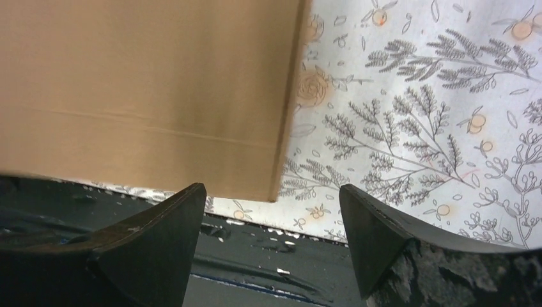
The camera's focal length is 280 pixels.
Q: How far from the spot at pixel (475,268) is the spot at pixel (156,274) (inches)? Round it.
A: 3
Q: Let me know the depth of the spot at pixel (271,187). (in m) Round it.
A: 0.21
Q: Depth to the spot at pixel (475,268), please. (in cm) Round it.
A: 5
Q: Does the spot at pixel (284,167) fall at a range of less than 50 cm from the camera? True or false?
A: true
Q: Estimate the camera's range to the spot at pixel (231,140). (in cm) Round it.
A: 19
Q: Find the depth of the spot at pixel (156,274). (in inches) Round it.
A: 4
